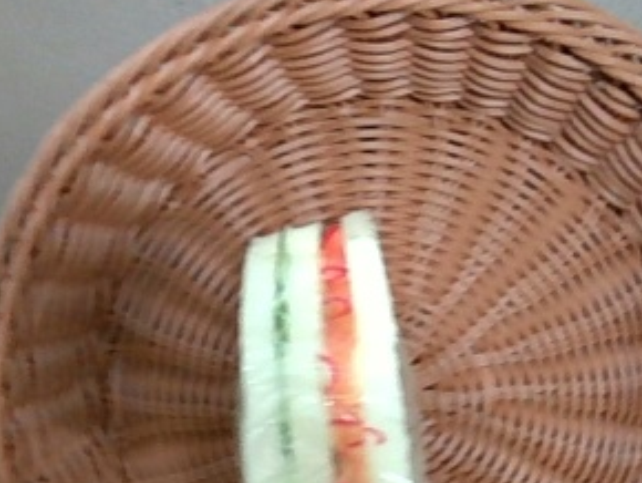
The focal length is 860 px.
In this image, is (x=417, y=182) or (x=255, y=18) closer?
(x=255, y=18)

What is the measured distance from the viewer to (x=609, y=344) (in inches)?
12.81

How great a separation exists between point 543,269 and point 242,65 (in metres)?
0.13

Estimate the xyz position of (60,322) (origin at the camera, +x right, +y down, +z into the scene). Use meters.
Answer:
(-0.096, 0.030, 0.312)

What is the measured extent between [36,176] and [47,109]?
2.36 inches

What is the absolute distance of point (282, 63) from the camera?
29.9cm

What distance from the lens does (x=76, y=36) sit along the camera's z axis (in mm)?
334

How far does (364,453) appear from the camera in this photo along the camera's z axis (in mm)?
249

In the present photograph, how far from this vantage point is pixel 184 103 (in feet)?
0.97

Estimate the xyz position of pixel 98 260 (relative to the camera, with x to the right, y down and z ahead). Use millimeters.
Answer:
(-83, 7, 316)

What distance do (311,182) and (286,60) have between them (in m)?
0.05

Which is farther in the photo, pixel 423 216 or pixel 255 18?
pixel 423 216

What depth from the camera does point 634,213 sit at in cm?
32.1

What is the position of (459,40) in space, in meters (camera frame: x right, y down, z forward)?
(0.045, -0.064, 0.295)

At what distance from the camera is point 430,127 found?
0.33 m

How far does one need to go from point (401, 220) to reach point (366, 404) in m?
0.09

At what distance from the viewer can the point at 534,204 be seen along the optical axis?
0.32 m

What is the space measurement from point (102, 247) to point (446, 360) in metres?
0.14

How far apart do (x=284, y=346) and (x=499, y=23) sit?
0.400 ft

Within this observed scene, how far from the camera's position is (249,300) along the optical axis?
291mm
